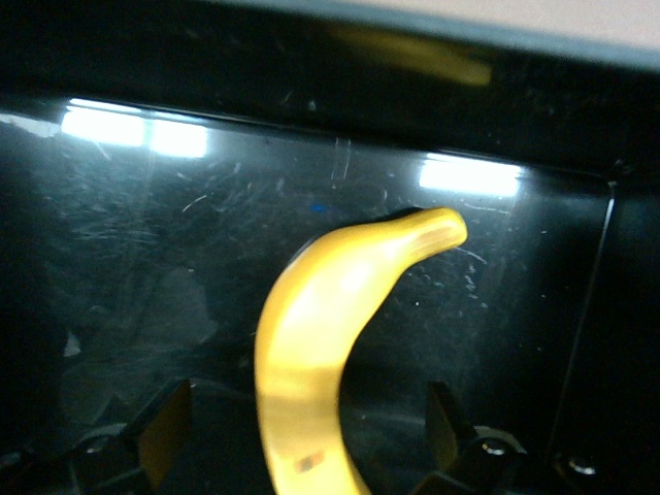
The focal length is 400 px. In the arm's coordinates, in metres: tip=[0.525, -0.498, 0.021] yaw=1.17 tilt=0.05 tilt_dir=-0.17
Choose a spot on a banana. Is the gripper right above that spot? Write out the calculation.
Banana: at (322, 301)
Where the gripper would land: (308, 403)
Gap right in the image ≈ 0.007 m
Gap up in the image ≈ 0.047 m
Image right, in the arm's axes = (cos(yaw), sin(yaw)) = (cos(1.17), sin(1.17)) = (0.390, 0.921)
Image up, in the arm's axes = (-sin(yaw), cos(yaw)) = (-0.921, 0.390)
Move = gap right × image right + gap up × image up = 0.007 × (0.390, 0.921) + 0.047 × (-0.921, 0.390) = (-0.041, 0.025) m
Goal = tip + move = (0.525, -0.498) + (-0.041, 0.025) = (0.484, -0.473) m
Distance to move = √((-0.041)² + 0.025²) = 0.048 m
Lined up (within 0.02 m)? 0.048 ≥ 0.02, so no
